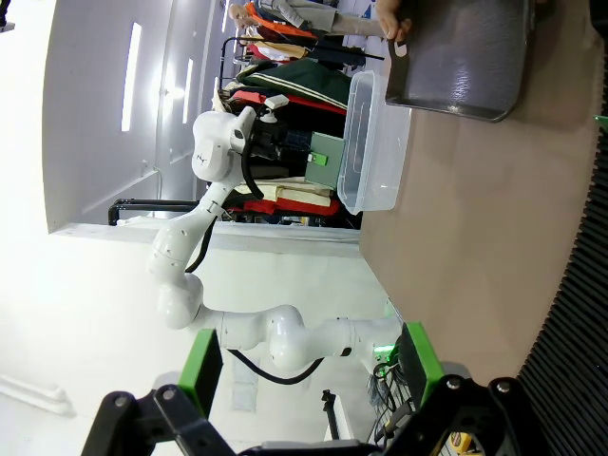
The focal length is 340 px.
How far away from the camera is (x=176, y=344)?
2.121 meters

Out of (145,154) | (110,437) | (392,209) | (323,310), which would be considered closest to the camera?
(110,437)

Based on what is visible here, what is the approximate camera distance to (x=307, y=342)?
0.933 meters

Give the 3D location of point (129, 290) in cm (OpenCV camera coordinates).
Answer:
(-112.6, 35.1, 199.7)

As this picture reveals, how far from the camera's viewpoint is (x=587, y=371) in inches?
8.68

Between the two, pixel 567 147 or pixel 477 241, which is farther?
pixel 477 241

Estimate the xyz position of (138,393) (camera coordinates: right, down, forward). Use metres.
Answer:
(-1.288, 1.223, 2.246)

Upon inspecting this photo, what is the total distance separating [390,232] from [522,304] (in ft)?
1.550

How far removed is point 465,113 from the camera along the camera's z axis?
41.6 centimetres

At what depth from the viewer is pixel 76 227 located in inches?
79.27

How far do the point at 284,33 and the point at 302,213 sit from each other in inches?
78.32

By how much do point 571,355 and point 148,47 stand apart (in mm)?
4065

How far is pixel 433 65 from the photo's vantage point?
1.597ft

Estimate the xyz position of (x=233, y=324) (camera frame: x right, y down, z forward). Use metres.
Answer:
(-0.202, 0.251, 0.935)

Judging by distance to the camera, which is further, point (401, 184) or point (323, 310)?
point (323, 310)

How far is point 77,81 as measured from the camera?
74.26 inches

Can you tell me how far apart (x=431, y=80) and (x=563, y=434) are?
528 mm

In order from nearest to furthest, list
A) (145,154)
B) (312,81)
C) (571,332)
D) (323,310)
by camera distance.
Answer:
(571,332), (312,81), (323,310), (145,154)

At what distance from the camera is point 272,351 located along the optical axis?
93.3 cm

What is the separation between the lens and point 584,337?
23.4 cm

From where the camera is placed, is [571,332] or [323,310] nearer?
[571,332]

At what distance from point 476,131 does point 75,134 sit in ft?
8.393

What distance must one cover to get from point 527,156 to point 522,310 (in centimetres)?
18.5
